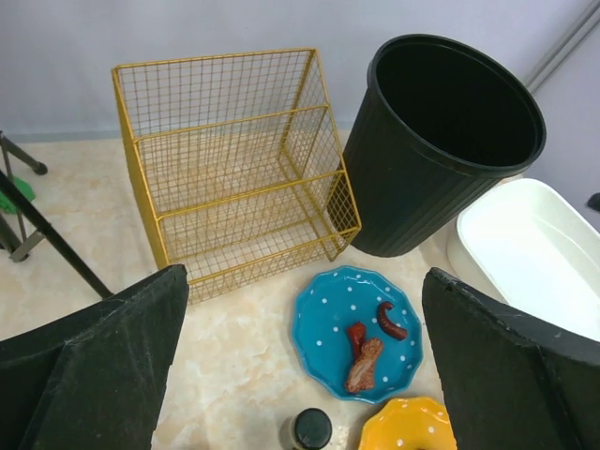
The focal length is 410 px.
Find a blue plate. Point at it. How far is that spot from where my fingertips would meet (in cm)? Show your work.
Where the fingertips would meet: at (301, 277), depth ≈ 14.9 cm
Blue plate: at (345, 292), depth ≈ 61.9 cm
Forward = object depth - fingertip depth = 61.9 - 14.9 = 47.0 cm
Right of the fingertips ≈ 6.8 cm
Down from the fingertips ≈ 8.4 cm
Total distance = √(forward² + right² + down²) = √(47.0² + 6.8² + 8.4²) = 48.2 cm
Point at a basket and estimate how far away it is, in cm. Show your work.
Position in the image: (237, 173)
Edge pixels: (208, 56), (264, 277)
Size in pixels = √((264 - 208)² + (277 - 56)²) = 228 px
Real size ≈ 35.3 cm
Depth = focal length · real size / size in pixels = 410 · 35.3 / 228 = 63.5 cm
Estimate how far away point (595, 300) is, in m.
0.731
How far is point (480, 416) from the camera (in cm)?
10.0
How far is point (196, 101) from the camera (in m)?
0.688
